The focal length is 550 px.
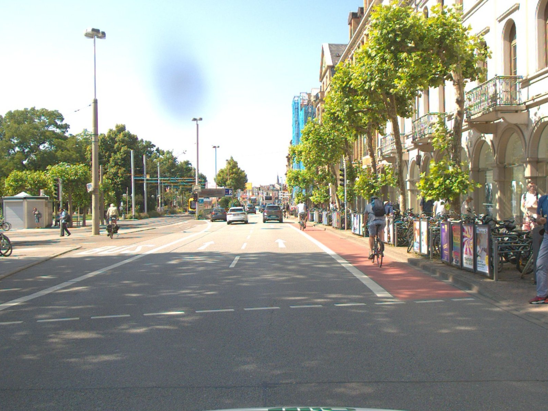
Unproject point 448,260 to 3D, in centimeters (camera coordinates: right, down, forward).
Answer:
(401, 120, 1267)

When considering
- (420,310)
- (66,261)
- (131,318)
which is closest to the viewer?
(131,318)

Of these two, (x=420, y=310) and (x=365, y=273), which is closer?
(x=420, y=310)

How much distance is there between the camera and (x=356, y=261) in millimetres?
14424

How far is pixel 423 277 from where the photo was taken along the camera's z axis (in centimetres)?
1131

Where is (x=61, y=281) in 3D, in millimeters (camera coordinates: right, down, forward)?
(-4403, 1507, 11550)

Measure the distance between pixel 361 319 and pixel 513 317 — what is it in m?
2.06

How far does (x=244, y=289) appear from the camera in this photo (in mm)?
9924

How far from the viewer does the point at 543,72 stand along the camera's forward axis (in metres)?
17.5

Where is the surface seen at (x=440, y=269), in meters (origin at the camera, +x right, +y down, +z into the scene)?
(3.65, 1.34, 12.07)

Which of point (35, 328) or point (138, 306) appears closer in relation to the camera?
point (35, 328)

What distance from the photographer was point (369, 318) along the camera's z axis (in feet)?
24.0

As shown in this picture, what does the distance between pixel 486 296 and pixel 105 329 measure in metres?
6.13

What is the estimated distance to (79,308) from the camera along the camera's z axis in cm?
814

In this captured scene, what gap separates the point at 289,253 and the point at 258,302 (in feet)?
27.9

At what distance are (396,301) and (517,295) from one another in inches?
82.2

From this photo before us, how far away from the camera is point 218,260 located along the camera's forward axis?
15246mm

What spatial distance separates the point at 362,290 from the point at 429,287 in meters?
1.32

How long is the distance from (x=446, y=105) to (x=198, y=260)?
16.5 meters

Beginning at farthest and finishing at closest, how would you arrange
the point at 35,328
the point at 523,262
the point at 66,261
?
1. the point at 66,261
2. the point at 523,262
3. the point at 35,328

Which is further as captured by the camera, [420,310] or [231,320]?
[420,310]

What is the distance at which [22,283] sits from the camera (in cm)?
1162

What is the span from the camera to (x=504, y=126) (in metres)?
20.5
